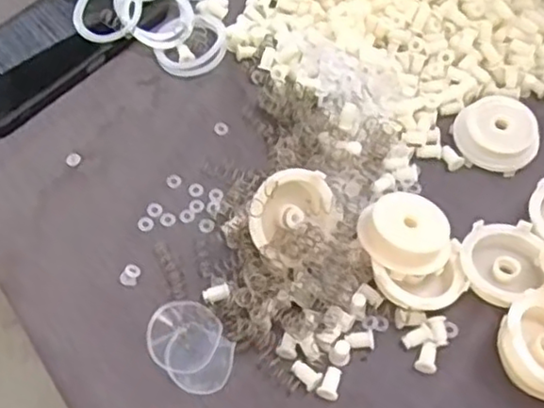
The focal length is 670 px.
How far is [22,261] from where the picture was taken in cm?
39.6

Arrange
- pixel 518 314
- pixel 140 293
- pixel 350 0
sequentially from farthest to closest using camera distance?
pixel 350 0 > pixel 140 293 > pixel 518 314

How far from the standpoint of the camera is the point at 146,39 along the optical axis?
483 millimetres

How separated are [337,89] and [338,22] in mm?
65

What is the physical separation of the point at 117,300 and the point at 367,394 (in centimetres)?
14.9

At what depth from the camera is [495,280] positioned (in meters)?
0.392

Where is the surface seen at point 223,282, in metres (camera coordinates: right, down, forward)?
(-0.028, 0.045, 0.386)

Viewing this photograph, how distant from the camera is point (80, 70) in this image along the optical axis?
47.1 cm

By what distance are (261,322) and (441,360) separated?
0.100 metres

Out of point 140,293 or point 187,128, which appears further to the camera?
point 187,128

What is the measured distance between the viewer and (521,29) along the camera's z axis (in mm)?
477

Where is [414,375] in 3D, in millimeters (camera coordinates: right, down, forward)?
(77, 92, 364)

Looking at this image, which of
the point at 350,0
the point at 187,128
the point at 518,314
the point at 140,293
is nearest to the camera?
the point at 518,314

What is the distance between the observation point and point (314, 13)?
49.5 cm

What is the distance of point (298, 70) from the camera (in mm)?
460

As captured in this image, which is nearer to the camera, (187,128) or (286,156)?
(286,156)

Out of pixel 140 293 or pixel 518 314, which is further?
pixel 140 293

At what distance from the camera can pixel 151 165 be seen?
0.432 meters

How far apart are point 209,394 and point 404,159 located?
0.629 ft

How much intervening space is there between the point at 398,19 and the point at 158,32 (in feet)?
0.570

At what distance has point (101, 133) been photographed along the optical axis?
1.462 feet

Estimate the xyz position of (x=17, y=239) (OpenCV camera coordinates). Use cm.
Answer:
(-15.4, 2.2, 40.2)

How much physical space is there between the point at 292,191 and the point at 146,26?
0.192 metres
